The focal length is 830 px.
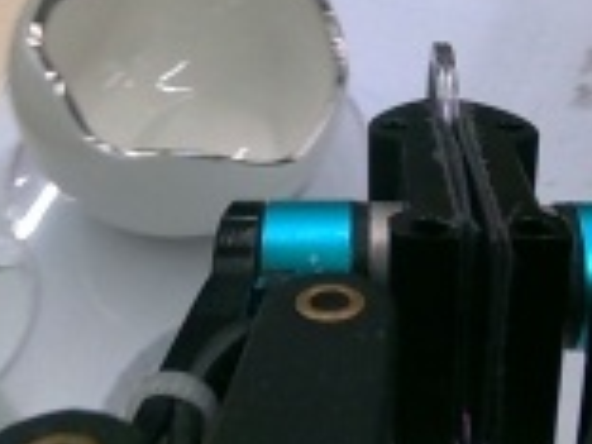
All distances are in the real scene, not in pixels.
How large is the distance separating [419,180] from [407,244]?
1.2 centimetres

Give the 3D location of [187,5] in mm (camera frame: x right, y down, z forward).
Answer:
(-48, -98, 370)

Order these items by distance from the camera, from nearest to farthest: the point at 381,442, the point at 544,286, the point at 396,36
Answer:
the point at 381,442 → the point at 544,286 → the point at 396,36

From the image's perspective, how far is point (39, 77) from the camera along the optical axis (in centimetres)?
29.4

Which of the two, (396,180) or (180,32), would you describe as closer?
(396,180)

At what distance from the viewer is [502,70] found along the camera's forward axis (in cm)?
43.5

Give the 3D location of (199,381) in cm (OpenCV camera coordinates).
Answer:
(-0.8, 1.3, 7.3)

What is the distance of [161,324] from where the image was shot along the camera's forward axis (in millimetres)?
341

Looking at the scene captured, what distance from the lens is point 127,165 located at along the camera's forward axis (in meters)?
0.293

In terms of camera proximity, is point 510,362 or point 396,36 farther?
point 396,36

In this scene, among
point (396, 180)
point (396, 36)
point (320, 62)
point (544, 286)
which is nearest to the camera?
point (544, 286)

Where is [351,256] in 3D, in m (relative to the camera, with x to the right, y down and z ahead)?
(0.006, 0.003, 0.087)

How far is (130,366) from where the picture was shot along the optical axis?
333 mm

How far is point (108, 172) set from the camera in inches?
11.71

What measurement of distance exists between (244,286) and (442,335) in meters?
0.021

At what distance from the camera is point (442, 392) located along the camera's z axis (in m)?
0.085

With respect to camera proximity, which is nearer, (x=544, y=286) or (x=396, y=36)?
(x=544, y=286)

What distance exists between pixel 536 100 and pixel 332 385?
386 mm

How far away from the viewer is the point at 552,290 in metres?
0.080

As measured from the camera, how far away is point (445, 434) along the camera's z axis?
3.41 inches

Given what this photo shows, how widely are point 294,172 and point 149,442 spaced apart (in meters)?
0.260

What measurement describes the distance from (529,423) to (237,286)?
33 mm

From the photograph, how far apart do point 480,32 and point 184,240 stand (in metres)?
0.210
